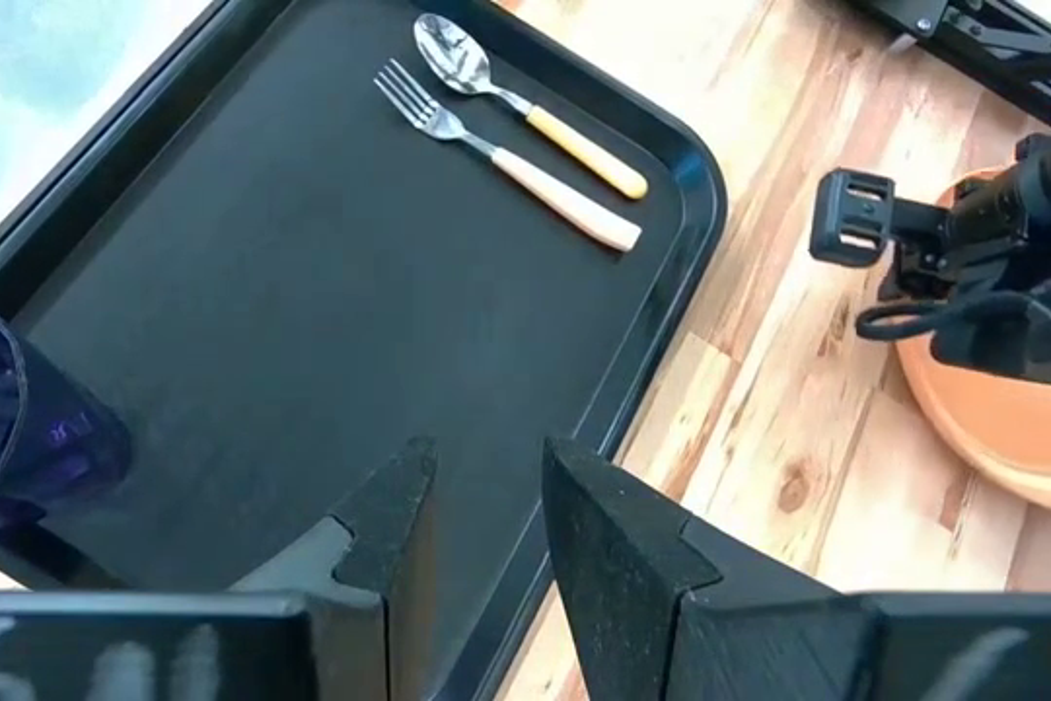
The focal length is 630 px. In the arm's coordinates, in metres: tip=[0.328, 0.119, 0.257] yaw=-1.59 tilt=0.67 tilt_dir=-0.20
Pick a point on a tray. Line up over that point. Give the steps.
Tray: pixel (312, 295)
Spot straight below the gripper: (394, 527)
Error right in the picture ≈ -0.055 m
Error up in the picture ≈ 0.140 m
Picture right, in the arm's axes = (cos(yaw), sin(yaw)) = (cos(-1.59), sin(-1.59)) = (-0.019, -1.000)
Picture up, in the arm's axes = (-sin(yaw), cos(yaw)) = (1.000, -0.019)
Move = error right * picture right + error up * picture up = -0.055 * (-0.019, -1.000) + 0.140 * (1.000, -0.019) = (0.141, 0.052) m
Goal = tip + move = (0.328, 0.119) + (0.141, 0.052) = (0.469, 0.171) m
Length of the move = sqrt(0.141^2 + 0.052^2) = 0.150 m
Lined up before the move (within 0.02 m)? 0.150 >= 0.02, so no
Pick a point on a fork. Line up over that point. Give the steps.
Fork: pixel (433, 119)
Spot straight below the gripper: (394, 527)
Error right in the picture ≈ 0.021 m
Error up in the picture ≈ 0.271 m
Picture right, in the arm's axes = (cos(yaw), sin(yaw)) = (cos(-1.59), sin(-1.59)) = (-0.019, -1.000)
Picture up, in the arm's axes = (-sin(yaw), cos(yaw)) = (1.000, -0.019)
Move = error right * picture right + error up * picture up = 0.021 * (-0.019, -1.000) + 0.271 * (1.000, -0.019) = (0.271, -0.026) m
Goal = tip + move = (0.328, 0.119) + (0.271, -0.026) = (0.599, 0.093) m
Length of the move = sqrt(0.271^2 + (-0.026)^2) = 0.272 m
Lined up before the move (within 0.02 m)? 0.272 >= 0.02, so no
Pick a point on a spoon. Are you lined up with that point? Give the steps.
Spoon: pixel (456, 57)
Spot straight below the gripper: (394, 527)
Error right in the picture ≈ 0.035 m
Error up in the picture ≈ 0.316 m
Picture right, in the arm's axes = (cos(yaw), sin(yaw)) = (cos(-1.59), sin(-1.59)) = (-0.019, -1.000)
Picture up, in the arm's axes = (-sin(yaw), cos(yaw)) = (1.000, -0.019)
Move = error right * picture right + error up * picture up = 0.035 * (-0.019, -1.000) + 0.316 * (1.000, -0.019) = (0.315, -0.041) m
Goal = tip + move = (0.328, 0.119) + (0.315, -0.041) = (0.643, 0.078) m
Length of the move = sqrt(0.315^2 + (-0.041)^2) = 0.318 m
Lined up (within 0.02 m)? 0.318 >= 0.02, so no
